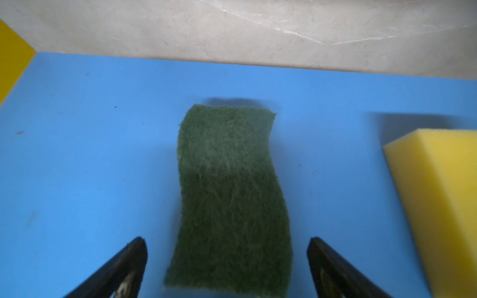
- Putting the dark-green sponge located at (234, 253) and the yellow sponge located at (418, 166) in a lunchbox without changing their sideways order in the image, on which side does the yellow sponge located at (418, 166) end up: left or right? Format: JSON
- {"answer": "right"}
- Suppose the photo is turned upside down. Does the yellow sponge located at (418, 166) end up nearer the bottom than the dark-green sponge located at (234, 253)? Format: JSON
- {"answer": "yes"}
